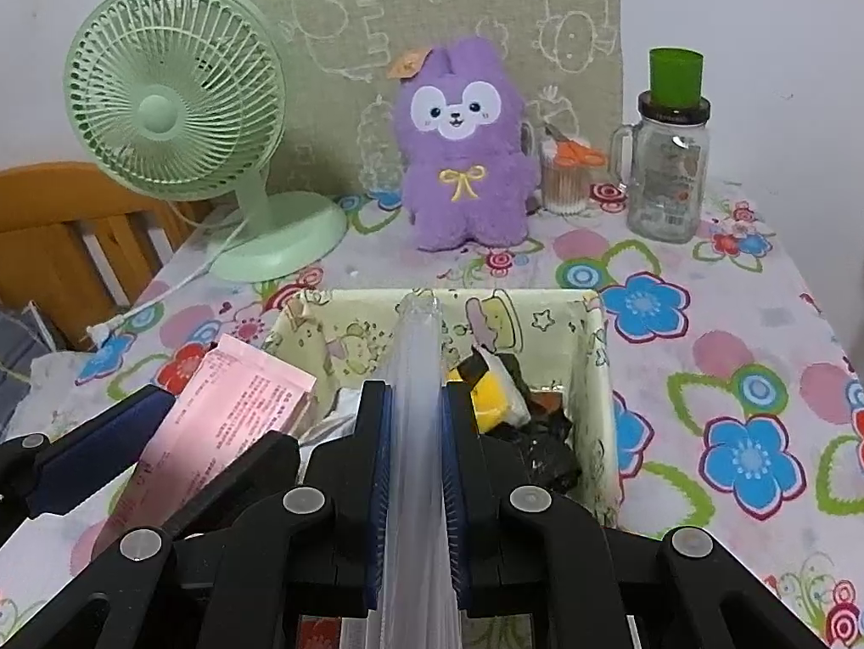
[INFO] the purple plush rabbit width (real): 11.9 centimetres
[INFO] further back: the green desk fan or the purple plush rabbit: the purple plush rabbit
